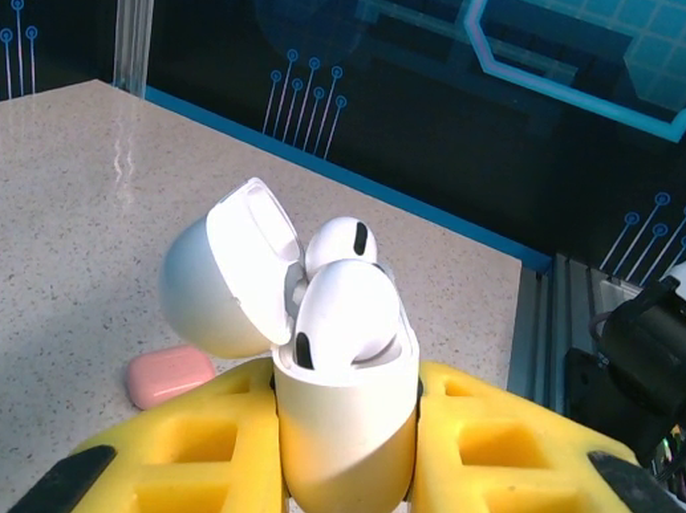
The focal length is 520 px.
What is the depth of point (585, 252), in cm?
70.8
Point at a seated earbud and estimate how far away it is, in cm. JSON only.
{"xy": [346, 324], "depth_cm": 7.1}
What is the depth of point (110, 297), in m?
0.438
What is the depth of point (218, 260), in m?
0.065
